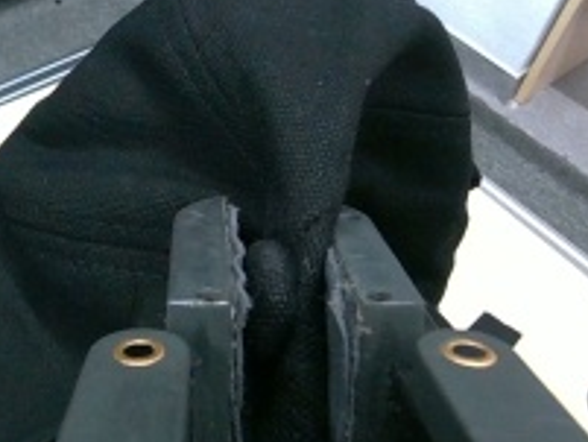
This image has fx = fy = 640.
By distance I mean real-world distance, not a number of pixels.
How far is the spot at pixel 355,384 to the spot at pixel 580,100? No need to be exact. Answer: Roughly 1.8 m in a straight line.
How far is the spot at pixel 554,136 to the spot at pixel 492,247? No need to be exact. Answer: Roughly 1.2 m in a straight line.
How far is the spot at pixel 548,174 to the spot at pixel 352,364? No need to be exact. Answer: Roughly 1.6 m in a straight line.
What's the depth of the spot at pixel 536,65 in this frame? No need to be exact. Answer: The spot at pixel 536,65 sits about 1.6 m away.
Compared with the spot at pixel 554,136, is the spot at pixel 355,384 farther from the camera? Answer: no
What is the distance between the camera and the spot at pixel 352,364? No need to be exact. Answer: It's roughly 0.1 m from the lens.
